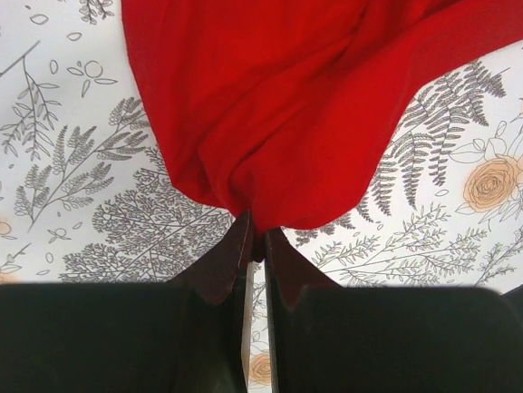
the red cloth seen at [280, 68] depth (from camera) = 18.8 cm.
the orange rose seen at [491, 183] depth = 23.8 cm.
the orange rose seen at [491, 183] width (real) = 4.0 cm.
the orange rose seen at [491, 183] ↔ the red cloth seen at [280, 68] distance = 16.6 cm.
